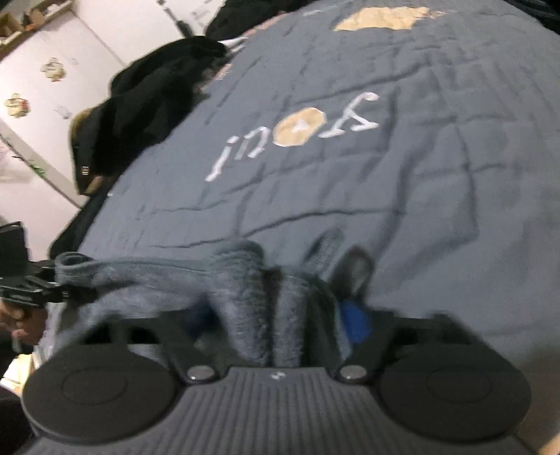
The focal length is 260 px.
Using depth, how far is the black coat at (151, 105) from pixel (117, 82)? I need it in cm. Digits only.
23

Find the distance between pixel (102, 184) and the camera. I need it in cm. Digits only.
54

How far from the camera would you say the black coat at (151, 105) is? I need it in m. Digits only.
0.45

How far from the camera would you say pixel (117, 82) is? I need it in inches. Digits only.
20

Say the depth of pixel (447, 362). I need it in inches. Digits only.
2

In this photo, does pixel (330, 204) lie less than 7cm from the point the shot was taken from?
no

